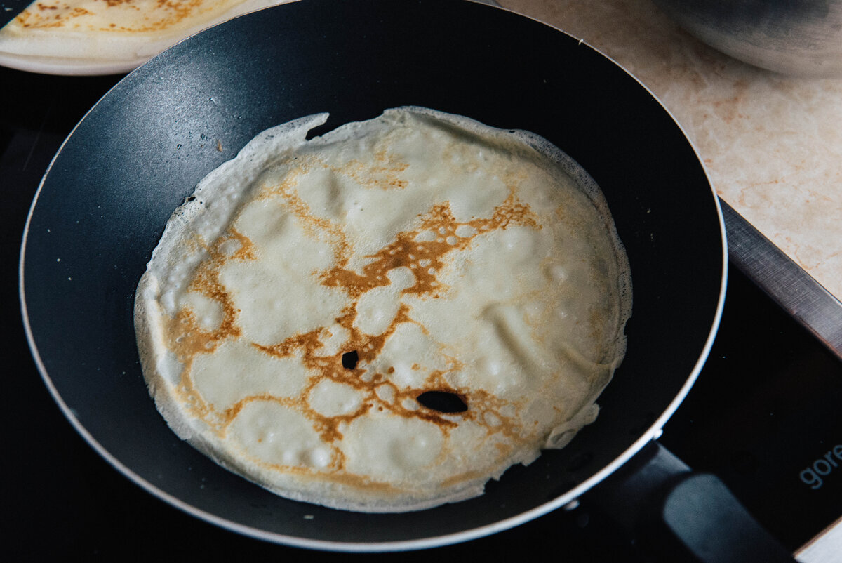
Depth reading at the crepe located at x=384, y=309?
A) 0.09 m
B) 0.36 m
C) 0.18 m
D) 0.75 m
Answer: B)
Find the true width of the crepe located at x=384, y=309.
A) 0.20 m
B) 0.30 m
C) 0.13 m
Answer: A)
